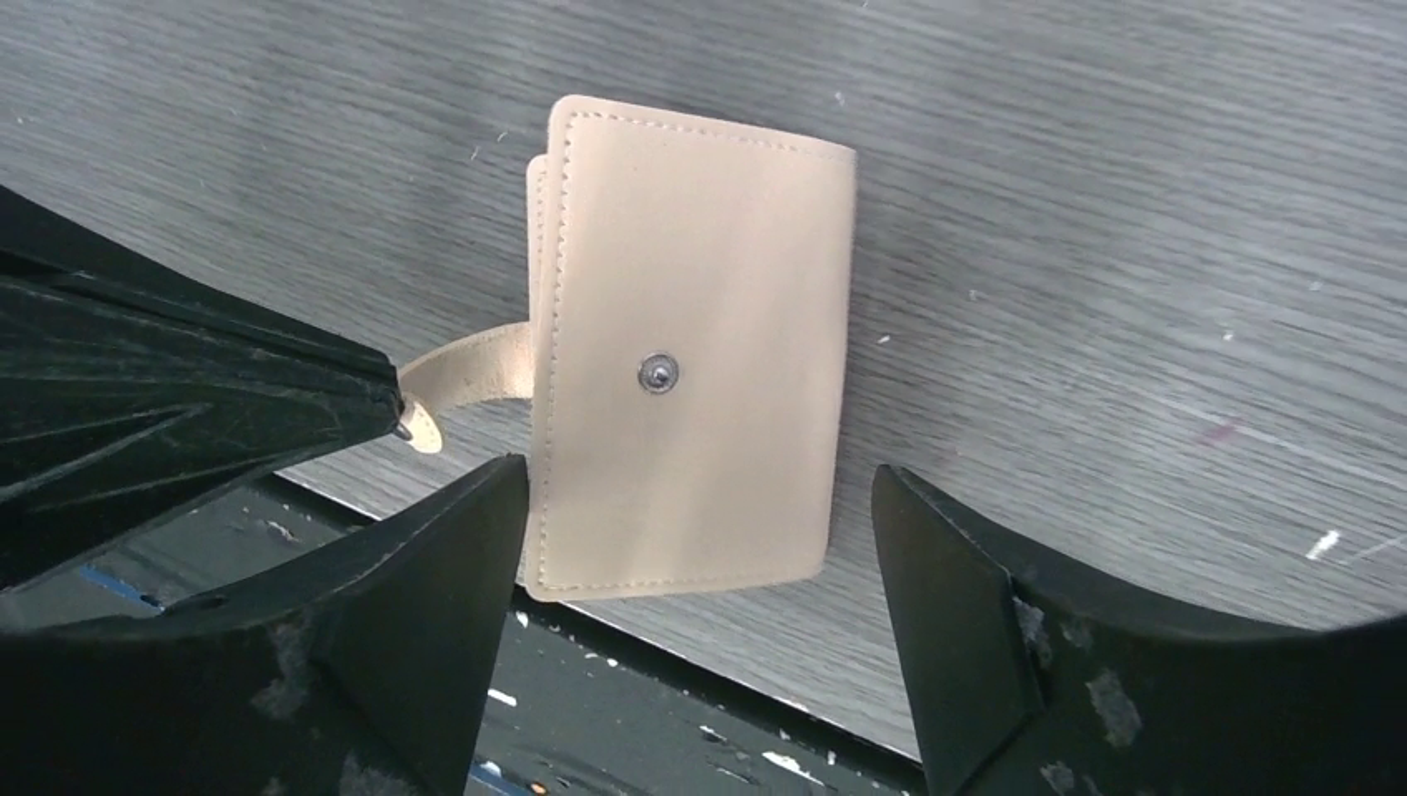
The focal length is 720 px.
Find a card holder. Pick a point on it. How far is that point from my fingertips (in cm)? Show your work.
Where the fingertips would meet: at (692, 482), depth ≈ 14.9 cm
Card holder: at (691, 211), depth ≈ 14.7 cm
Ahead = object depth - fingertip depth = 14.7 - 14.9 = -0.2 cm
Right of the fingertips ≈ 0.0 cm
Down from the fingertips ≈ -5.6 cm
Distance = sqrt(ahead^2 + right^2 + down^2) = sqrt((-0.2)^2 + 0.0^2 + (-5.6)^2) = 5.6 cm
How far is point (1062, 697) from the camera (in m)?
0.071
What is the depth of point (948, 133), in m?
0.168
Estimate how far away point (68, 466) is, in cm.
12.2
